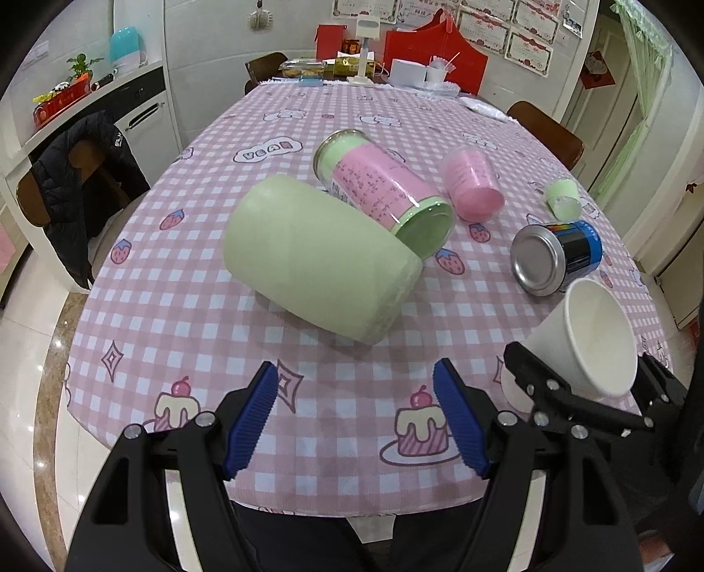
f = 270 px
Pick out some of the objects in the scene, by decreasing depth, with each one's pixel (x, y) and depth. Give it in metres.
- white tissue box: [403, 73]; 0.663 m
- brown chair: [565, 145]; 0.587 m
- light green cup: [562, 196]; 0.289 m
- pink cup: [469, 177]; 0.240 m
- pink green can: [361, 173]; 0.197 m
- blue black can: [545, 258]; 0.188 m
- light green cup: [319, 258]; 0.134 m

